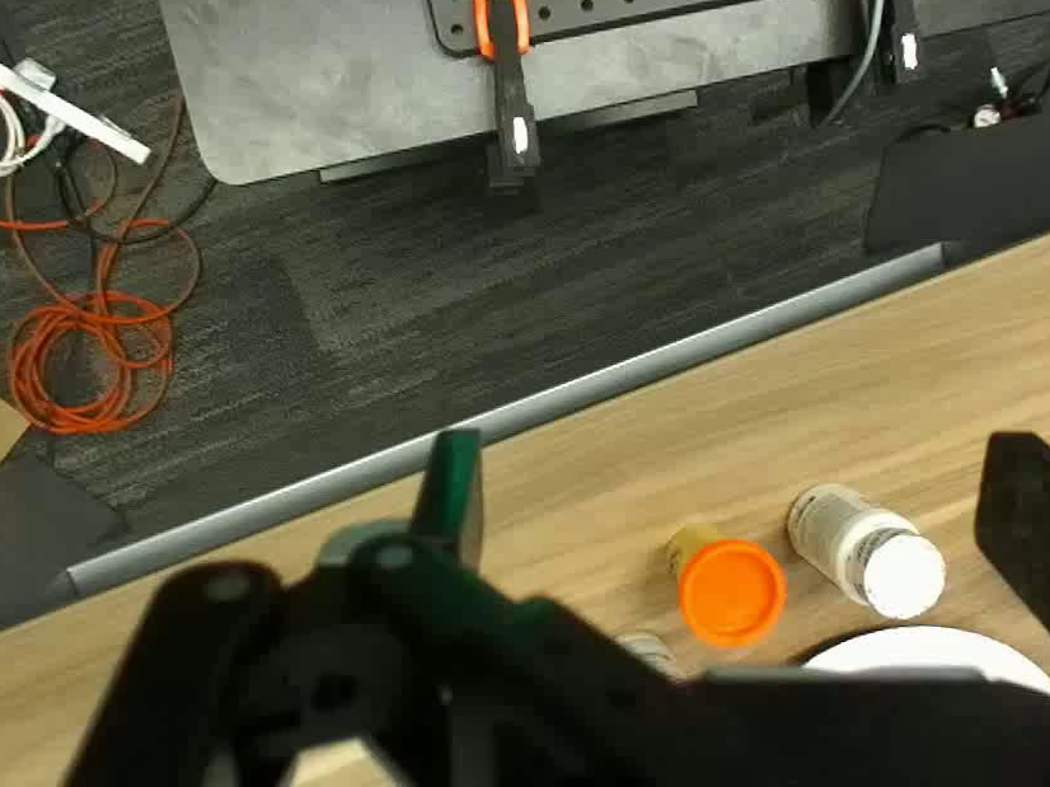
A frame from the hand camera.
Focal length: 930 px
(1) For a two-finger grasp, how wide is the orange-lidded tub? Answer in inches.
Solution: 2.1 inches
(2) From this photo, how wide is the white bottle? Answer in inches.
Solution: 1.8 inches
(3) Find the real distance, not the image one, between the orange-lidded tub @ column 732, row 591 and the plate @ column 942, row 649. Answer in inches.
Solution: 5.4 inches
